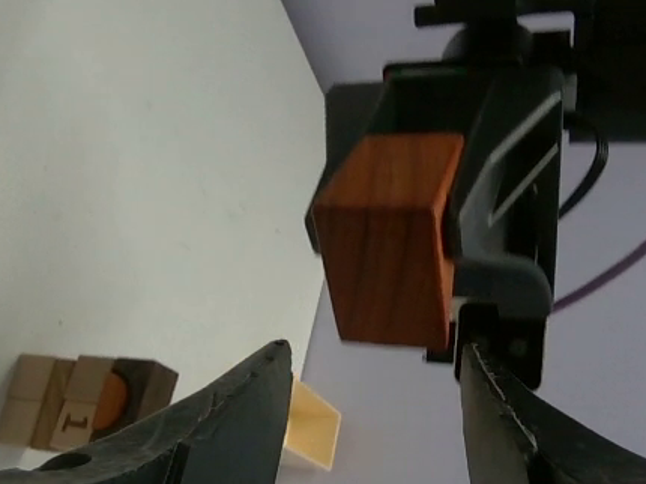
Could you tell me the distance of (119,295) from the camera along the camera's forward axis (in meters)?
0.51

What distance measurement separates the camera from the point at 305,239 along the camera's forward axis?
0.84 m

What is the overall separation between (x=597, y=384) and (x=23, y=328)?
0.61 meters

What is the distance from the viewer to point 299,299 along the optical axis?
0.82m

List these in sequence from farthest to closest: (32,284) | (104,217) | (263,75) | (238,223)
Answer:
(263,75), (238,223), (104,217), (32,284)

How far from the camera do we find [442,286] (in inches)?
5.46

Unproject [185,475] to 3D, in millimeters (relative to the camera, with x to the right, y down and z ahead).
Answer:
(-18, 31, 79)

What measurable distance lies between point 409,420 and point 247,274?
0.925 ft

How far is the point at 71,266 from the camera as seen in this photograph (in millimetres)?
462

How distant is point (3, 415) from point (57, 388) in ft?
0.13

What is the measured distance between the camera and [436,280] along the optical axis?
13.7cm

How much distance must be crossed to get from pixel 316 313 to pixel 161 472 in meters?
0.81

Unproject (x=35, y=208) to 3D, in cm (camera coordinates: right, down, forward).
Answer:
(-19.7, -2.2, 43.5)

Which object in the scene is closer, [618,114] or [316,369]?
[618,114]

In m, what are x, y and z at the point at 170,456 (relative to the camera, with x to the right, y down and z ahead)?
(-0.020, 0.029, 0.080)

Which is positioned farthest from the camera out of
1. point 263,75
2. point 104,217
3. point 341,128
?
point 263,75

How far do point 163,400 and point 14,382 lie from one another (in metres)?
0.10

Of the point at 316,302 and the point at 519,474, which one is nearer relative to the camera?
the point at 519,474

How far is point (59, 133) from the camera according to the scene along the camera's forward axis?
0.46m

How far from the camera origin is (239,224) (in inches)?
26.83

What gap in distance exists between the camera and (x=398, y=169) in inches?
5.76

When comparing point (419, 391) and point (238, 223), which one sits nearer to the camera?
point (238, 223)

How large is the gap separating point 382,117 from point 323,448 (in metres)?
0.64
